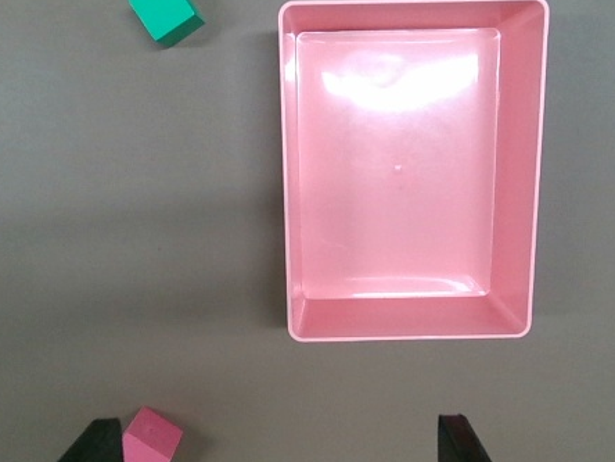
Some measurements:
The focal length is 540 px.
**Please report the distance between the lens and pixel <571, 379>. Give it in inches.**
Approximately 25 in.

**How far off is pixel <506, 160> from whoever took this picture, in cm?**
Approximately 56 cm.

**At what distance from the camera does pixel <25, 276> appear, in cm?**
Approximately 63 cm.

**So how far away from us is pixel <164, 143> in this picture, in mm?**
Approximately 596 mm.

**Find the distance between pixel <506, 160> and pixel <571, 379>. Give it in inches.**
Approximately 11 in.

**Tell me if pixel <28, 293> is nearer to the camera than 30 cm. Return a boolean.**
False

